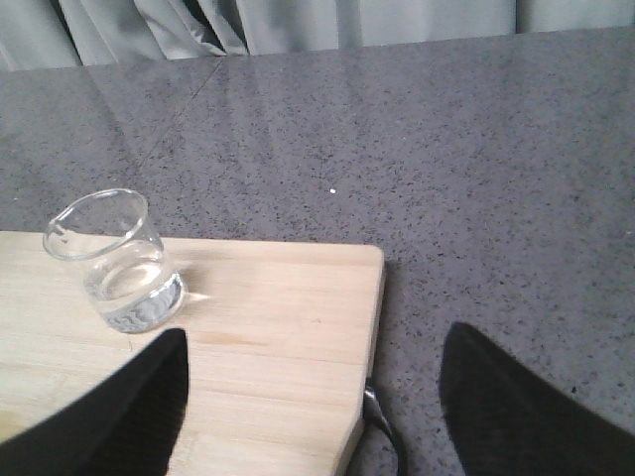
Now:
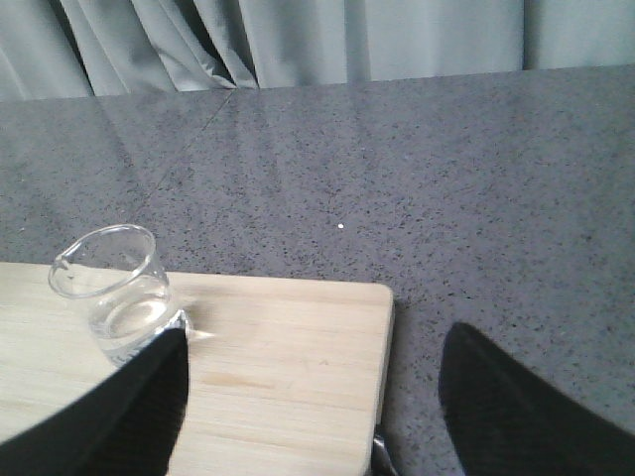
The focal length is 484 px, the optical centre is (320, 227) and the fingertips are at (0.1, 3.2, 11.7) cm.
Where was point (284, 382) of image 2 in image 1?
[278, 339]
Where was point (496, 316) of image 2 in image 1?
[485, 275]
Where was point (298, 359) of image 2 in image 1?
[291, 318]
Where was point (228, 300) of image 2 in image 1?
[222, 264]
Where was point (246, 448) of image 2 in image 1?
[242, 402]
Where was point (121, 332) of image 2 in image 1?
[117, 294]
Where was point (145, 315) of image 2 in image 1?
[140, 278]
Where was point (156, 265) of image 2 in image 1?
[150, 230]
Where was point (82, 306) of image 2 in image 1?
[77, 269]
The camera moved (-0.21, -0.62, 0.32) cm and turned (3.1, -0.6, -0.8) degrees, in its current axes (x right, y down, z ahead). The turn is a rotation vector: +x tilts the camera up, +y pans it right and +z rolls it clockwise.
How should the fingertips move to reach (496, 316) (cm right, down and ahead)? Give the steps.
In image 1: (485, 275)
Lens distortion: small
With the camera's turn undone = (485, 275) rotated by (-3.1, 0.6, 0.8) degrees = (491, 304)
Disparity in y = 304 - 316 = -12 px
Pixels from centre = 304 - 227 = 77 px
Depth = (focal length * move down - pixels from centre * move ahead) / disparity = (484 * (-0.62) - 77 * 0.32) / (-12) = (-300.08 - 24.64) / (-12) = -324.72 / (-12) = 27.1 cm
Right of the camera = (x - centre x) * depth / focal length = (496 - 320) * 27.1 / 484 = 9.9 cm
Down from the camera = (y - centre y) * depth / focal length = (316 - 227) * 27.1 / 484 = 5.0 cm
From the fingertips = (right, down, depth) - fingertips = (9.9, 5.0, 27.1) - (0.1, 3.2, 11.7) = (9.8, 1.8, 15.4) cm
Is that point where the fingertips would close? no
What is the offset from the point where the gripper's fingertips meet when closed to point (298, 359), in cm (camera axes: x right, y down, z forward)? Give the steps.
In image 1: (291, 318)
Lens distortion: small
With the camera's turn undone = (291, 318) rotated by (-3.1, 0.6, 0.8) degrees = (294, 345)
Disparity in y = 345 - 359 = -14 px
Pixels from centre = 345 - 227 = 118 px
Depth = (focal length * move down - pixels from centre * move ahead) / disparity = (484 * (-0.62) - 118 * 0.32) / (-14) = (-300.08 - 37.76) / (-14) = -337.84 / (-14) = 24.1 cm
Right of the camera = (x - centre x) * depth / focal length = (298 - 320) * 24.1 / 484 = -1.1 cm
Down from the camera = (y - centre y) * depth / focal length = (359 - 227) * 24.1 / 484 = 6.6 cm
From the fingertips = (right, down, depth) - fingertips = (-1.1, 6.6, 24.1) - (0.1, 3.2, 11.7) = (-1.2, 3.4, 12.4) cm
Is that point where the fingertips would close? no
